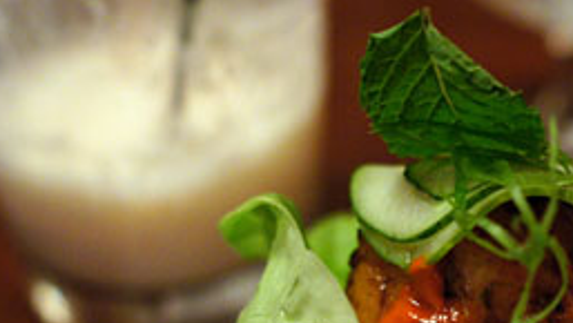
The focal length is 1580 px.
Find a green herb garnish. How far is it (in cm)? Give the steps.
Pixel: (476, 150)
Edge pixels: (375, 34), (567, 286)
Apparent size = √((567 - 375)² + (286 - 34)²) = 317 px
Actual size ≈ 5.5 cm
Depth = focal length · actual size / apparent size = 1580 · 5.5 / 317 = 27.4 cm
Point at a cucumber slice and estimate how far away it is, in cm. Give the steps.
Pixel: (395, 206)
Edge pixels: (351, 181), (440, 228)
Apparent size = √((440 - 351)² + (228 - 181)²) = 101 px
Actual size ≈ 1.8 cm
Depth = focal length · actual size / apparent size = 1580 · 1.8 / 101 = 28.2 cm
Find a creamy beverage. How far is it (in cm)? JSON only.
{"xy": [139, 165], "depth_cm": 37.7}
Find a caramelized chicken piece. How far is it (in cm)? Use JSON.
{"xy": [478, 315], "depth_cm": 27.6}
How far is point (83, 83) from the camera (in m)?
0.38
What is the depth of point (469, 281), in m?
0.28
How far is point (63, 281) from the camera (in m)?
0.41
